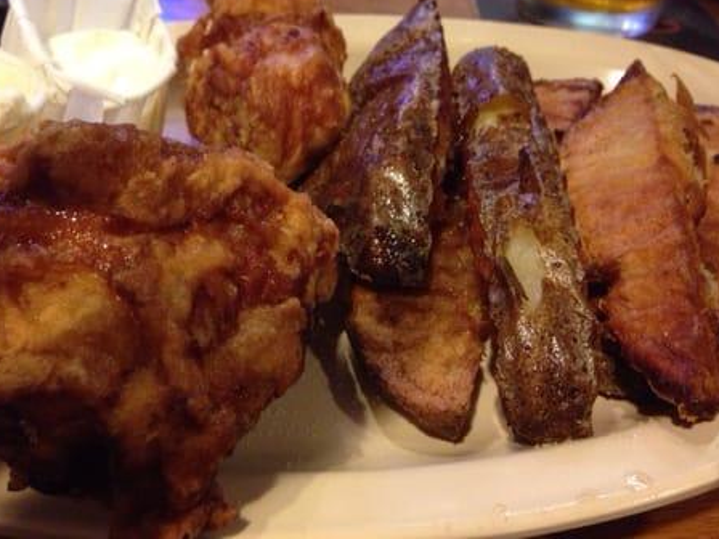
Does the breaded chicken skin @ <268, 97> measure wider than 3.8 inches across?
No.
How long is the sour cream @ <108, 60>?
About 1.5 inches.
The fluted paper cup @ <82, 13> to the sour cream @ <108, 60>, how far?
About 1.4 inches.
